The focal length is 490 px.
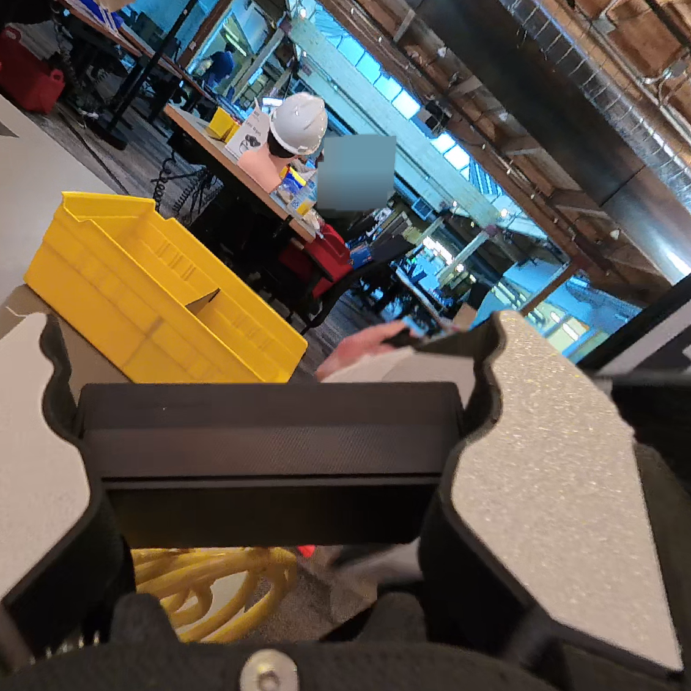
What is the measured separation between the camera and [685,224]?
14.983 feet

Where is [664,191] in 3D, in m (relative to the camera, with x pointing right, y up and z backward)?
(2.545, 1.276, -4.502)

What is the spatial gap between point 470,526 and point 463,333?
174 millimetres

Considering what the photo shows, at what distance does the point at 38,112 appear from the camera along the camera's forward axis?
3038 millimetres

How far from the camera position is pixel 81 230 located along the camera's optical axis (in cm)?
41.9

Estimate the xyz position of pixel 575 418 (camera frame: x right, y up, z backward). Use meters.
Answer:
(0.039, -0.013, -0.094)

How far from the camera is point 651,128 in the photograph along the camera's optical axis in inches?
151.27

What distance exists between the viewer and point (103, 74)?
412.4 cm

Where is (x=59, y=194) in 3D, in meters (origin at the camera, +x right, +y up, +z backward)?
(-0.425, 0.224, -0.664)

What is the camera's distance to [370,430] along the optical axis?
0.350 ft

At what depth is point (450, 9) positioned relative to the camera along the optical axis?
402.1 centimetres

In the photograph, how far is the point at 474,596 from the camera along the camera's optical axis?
0.230 ft

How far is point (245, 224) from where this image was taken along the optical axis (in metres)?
2.310
